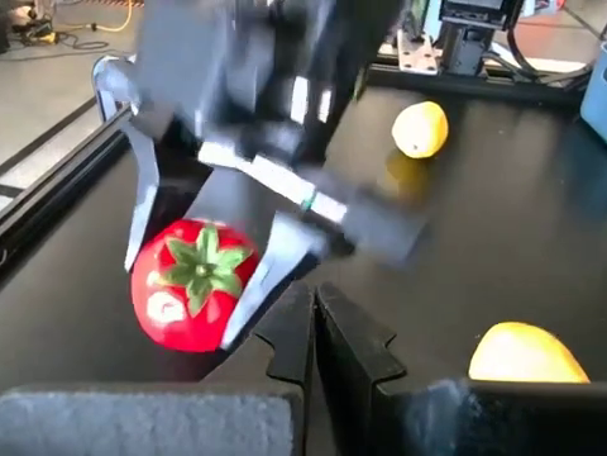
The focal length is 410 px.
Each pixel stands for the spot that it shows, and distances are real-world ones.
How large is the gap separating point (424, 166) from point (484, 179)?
57 millimetres

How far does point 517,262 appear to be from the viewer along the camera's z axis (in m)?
0.318

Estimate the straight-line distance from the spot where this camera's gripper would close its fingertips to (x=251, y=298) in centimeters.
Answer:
9.3

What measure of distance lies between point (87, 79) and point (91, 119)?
637 mm

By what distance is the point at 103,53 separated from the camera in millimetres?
3051

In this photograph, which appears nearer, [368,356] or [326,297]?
[368,356]

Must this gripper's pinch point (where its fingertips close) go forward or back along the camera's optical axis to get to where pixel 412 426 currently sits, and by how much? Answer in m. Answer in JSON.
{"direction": "back", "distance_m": 0.064}

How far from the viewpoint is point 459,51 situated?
0.549 meters

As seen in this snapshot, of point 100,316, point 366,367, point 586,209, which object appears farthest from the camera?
point 586,209

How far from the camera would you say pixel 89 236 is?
309mm

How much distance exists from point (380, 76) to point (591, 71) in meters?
0.259

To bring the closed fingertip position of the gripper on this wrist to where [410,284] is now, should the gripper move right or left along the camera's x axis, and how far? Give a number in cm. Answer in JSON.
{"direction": "right", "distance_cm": 7.2}

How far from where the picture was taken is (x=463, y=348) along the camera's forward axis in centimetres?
25.7

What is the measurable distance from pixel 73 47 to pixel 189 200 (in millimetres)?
3669

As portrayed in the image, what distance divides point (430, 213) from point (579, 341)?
0.140m

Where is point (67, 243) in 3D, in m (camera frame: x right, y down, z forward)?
(-0.181, 0.012, 0.302)

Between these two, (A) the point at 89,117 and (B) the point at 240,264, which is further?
(A) the point at 89,117

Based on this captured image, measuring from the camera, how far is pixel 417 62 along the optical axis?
1.923ft

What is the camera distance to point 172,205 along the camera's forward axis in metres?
0.229

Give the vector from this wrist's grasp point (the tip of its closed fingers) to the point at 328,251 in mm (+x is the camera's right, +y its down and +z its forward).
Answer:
(7, -10, 61)

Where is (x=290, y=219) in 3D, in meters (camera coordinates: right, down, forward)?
(-0.006, -0.004, 0.179)

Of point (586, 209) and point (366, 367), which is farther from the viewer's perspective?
point (586, 209)

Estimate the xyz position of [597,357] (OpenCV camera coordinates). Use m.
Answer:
(0.180, 0.080, 0.259)

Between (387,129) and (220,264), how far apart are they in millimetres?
323

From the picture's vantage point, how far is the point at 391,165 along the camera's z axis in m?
0.412

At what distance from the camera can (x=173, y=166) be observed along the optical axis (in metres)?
0.214

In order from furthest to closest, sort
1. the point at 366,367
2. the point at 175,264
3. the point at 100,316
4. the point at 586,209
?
the point at 586,209, the point at 100,316, the point at 175,264, the point at 366,367
